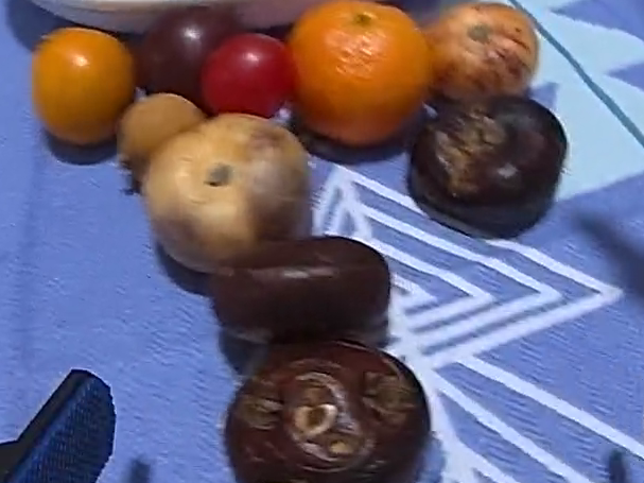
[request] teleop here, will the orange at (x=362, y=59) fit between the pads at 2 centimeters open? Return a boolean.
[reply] false
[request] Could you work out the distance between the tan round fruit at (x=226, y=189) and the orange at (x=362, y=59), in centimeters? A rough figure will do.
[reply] 6 centimeters
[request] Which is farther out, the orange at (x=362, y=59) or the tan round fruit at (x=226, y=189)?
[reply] the orange
